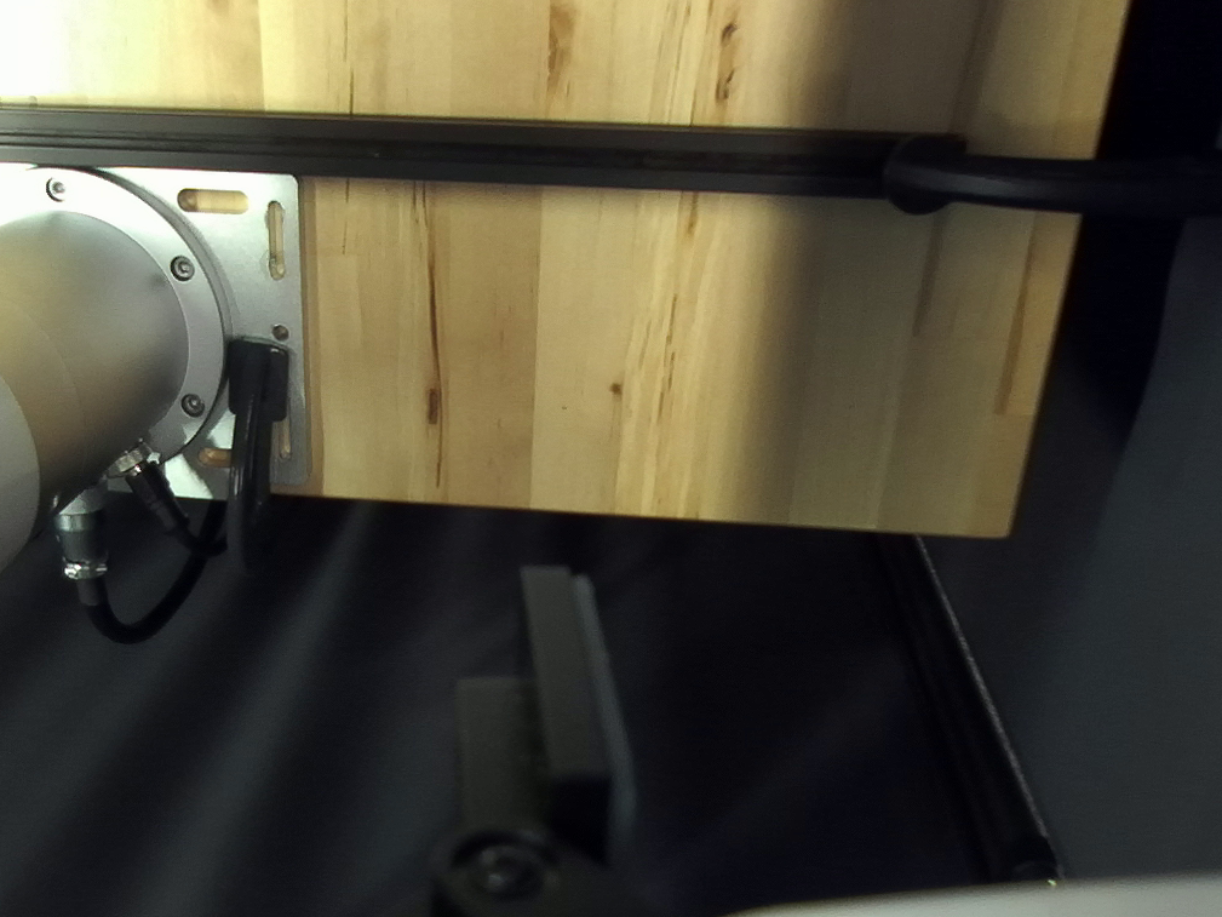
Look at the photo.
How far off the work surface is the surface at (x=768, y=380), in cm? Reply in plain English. It's 0.0 centimeters up.
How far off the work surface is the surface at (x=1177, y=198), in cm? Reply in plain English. Its height is 4.6 centimeters.
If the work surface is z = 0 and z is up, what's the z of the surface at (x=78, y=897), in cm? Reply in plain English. Its height is 3.0 centimeters.
